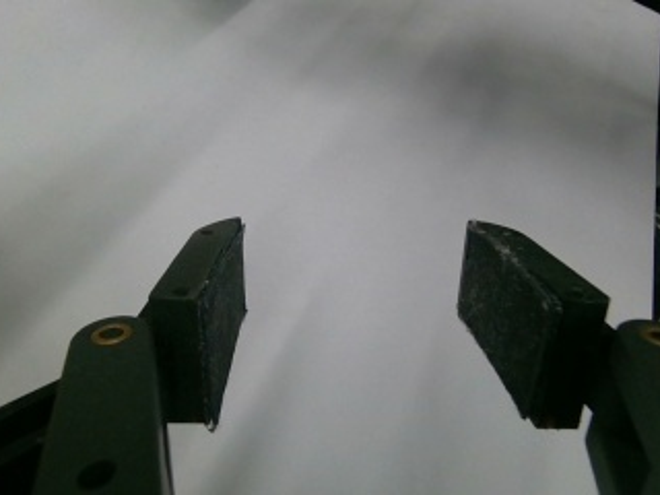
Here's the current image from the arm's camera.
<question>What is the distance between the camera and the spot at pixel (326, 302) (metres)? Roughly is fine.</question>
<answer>0.19 metres</answer>
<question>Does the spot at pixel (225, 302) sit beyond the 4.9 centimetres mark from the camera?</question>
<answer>Yep</answer>
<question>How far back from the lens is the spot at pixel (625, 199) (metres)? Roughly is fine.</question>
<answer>0.27 metres</answer>
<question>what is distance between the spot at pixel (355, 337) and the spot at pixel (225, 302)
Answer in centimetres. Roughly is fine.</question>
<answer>11 centimetres</answer>
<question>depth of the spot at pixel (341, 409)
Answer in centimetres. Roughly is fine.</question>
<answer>17 centimetres</answer>
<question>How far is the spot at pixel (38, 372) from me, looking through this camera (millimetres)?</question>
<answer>148 millimetres</answer>
